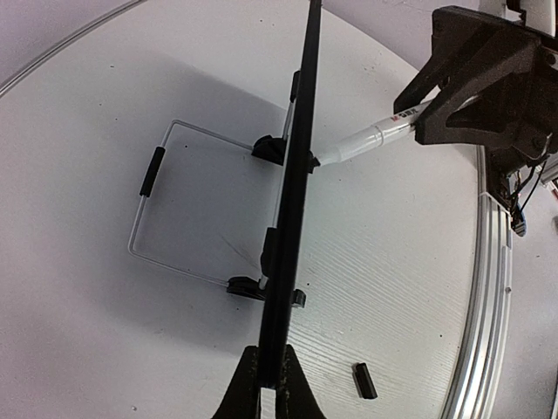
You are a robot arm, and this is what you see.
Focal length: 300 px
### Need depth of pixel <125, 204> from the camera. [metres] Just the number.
0.269

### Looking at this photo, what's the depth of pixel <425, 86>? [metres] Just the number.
0.118

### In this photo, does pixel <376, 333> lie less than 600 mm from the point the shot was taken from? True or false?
True.

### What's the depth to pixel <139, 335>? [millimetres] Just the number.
225

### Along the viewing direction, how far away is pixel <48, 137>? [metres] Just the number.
0.267

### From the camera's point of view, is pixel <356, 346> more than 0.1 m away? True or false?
True.

